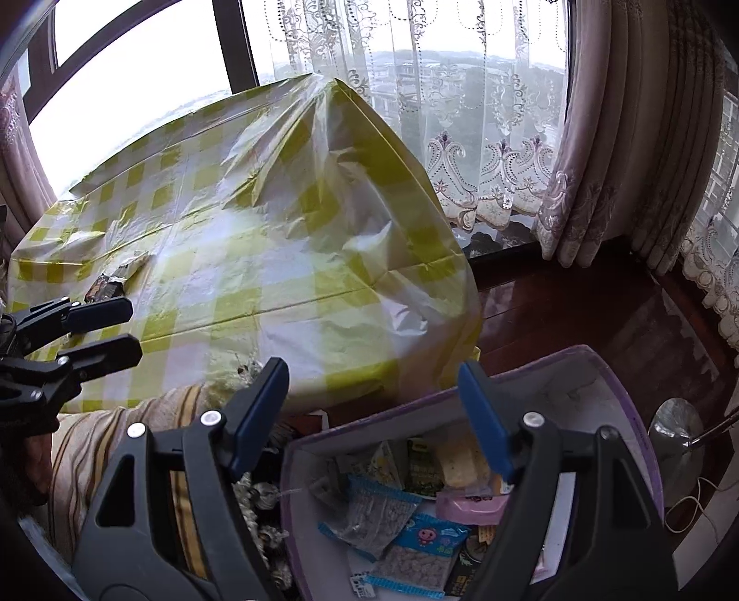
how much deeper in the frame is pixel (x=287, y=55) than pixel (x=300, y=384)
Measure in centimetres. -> 31.6
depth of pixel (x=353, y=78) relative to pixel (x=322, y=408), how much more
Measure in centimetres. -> 37.3
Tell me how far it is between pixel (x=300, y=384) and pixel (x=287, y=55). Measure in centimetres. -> 76.1
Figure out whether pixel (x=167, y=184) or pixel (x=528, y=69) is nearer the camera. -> pixel (x=167, y=184)
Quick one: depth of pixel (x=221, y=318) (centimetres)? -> 25.7
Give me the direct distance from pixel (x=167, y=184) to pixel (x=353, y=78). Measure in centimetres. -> 51.5
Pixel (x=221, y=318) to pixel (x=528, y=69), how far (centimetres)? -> 98.5
